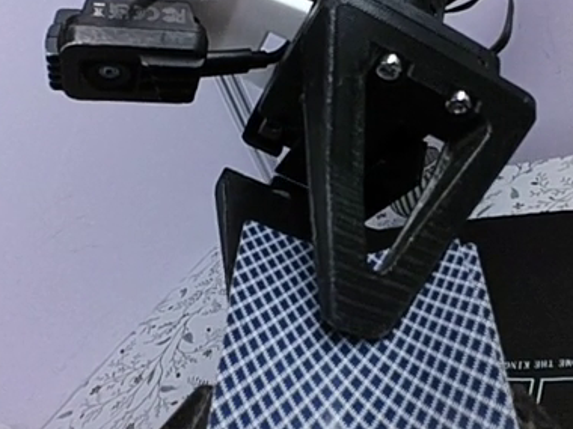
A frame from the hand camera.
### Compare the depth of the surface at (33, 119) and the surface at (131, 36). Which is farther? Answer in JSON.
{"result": "surface at (33, 119)"}

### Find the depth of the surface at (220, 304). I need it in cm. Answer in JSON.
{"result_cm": 72.1}

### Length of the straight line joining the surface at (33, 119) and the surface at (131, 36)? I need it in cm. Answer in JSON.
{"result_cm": 60.1}

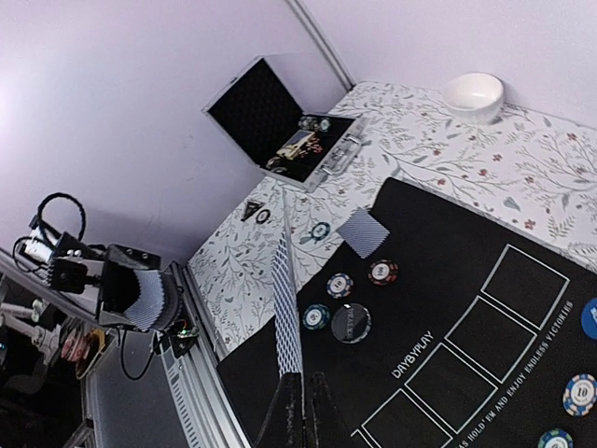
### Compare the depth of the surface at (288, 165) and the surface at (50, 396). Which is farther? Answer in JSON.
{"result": "surface at (50, 396)"}

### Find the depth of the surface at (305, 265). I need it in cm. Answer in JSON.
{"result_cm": 56.9}

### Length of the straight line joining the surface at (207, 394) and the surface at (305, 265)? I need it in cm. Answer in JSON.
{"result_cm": 30.5}

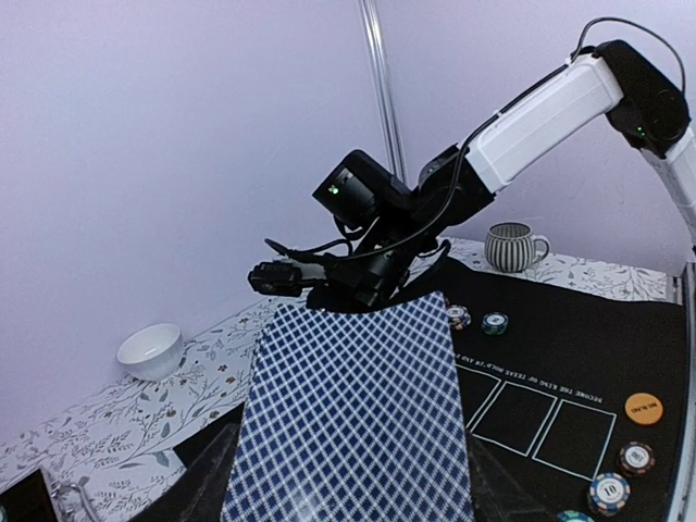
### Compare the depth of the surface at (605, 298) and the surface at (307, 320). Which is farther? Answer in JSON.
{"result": "surface at (605, 298)"}

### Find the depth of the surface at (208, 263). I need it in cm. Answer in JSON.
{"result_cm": 66.4}

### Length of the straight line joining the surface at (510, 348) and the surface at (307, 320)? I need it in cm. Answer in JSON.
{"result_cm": 43.7}

